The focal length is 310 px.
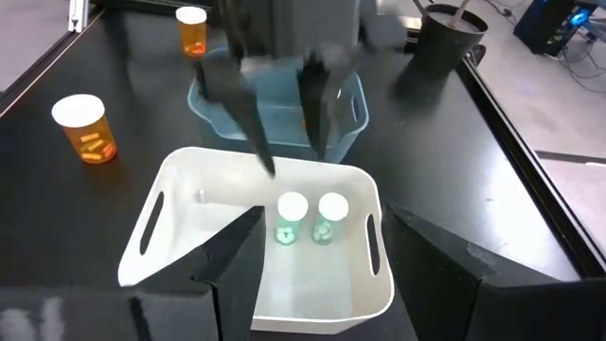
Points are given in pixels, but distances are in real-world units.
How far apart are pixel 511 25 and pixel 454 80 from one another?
3.519 m

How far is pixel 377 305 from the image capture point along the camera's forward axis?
0.738 feet

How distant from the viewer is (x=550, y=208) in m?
0.402

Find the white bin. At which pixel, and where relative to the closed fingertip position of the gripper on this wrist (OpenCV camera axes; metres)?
[170,204], offset (-0.132, 0.016, 0.175)

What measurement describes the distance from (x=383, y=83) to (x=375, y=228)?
359 mm

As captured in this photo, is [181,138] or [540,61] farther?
[540,61]

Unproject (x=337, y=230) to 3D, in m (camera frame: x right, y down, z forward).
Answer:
(0.035, 0.063, 0.303)

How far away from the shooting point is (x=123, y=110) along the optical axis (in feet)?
1.349

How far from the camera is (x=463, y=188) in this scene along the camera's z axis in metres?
0.406

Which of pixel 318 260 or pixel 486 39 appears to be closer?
pixel 318 260

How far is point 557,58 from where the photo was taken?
9.238ft

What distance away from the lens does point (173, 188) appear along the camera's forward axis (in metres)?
0.283

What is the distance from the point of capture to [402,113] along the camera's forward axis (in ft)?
1.636

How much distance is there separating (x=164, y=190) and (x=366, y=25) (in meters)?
0.209

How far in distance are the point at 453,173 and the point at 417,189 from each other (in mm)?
71

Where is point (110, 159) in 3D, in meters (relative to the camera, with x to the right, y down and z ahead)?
(-0.222, -0.008, 0.355)

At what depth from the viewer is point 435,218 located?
36.7 centimetres
